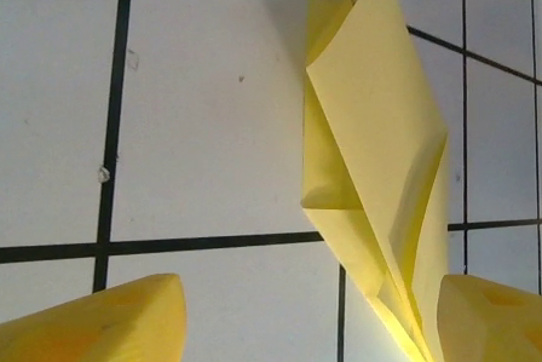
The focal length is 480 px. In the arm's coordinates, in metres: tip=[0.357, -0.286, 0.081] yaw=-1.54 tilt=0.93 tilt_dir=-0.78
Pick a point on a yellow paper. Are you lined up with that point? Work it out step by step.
Yellow paper: at (375, 131)
Spot straight below the gripper: (146, 257)
Offset right in the image ≈ 0.097 m
Offset up in the image ≈ 0.044 m
Image right, in the arm's axes = (cos(yaw), sin(yaw)) = (cos(-1.54), sin(-1.54)) = (0.031, -1.000)
Image up, in the arm's axes = (-sin(yaw), cos(yaw)) = (1.000, 0.031)
Move = offset right × image right + offset up × image up = 0.097 × (0.031, -1.000) + 0.044 × (1.000, 0.031) = (0.047, -0.096) m
Target = tip + move = (0.357, -0.286) + (0.047, -0.096) = (0.404, -0.382) m
Distance to move = √(0.047² + (-0.096)²) = 0.107 m
Lined up (within 0.02 m)? 0.107 ≥ 0.02, so no
